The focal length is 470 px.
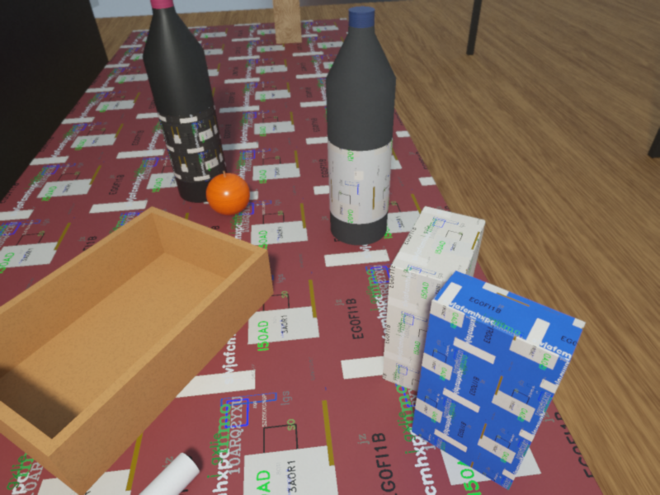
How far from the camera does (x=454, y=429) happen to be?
42.5 centimetres

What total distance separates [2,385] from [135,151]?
0.553 m

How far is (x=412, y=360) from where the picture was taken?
48.0 cm

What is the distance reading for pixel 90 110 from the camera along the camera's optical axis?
112.4cm

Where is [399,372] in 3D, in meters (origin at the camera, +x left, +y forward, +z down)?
(-0.074, 0.500, 0.132)

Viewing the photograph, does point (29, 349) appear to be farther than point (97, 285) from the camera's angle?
No

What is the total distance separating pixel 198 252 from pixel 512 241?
129.3 cm

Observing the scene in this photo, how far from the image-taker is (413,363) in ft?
1.579

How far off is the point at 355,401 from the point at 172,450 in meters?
0.188

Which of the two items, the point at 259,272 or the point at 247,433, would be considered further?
the point at 259,272

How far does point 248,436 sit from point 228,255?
0.761ft

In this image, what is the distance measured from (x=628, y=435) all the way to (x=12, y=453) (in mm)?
1202

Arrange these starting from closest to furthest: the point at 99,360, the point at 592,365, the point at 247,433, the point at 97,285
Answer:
1. the point at 247,433
2. the point at 99,360
3. the point at 97,285
4. the point at 592,365

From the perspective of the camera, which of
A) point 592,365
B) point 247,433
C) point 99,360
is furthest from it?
point 592,365

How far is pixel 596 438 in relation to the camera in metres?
1.087

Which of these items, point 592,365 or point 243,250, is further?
point 592,365

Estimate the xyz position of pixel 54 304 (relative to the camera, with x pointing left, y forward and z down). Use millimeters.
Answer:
(328, 562, 67)

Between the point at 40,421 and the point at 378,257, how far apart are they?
446 millimetres

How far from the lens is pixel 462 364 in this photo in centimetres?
37.1

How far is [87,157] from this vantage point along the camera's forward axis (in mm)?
941

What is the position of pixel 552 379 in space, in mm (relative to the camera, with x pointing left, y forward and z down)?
(-153, 325, 91)

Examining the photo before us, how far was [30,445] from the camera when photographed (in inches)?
15.81

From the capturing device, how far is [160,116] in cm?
72.0
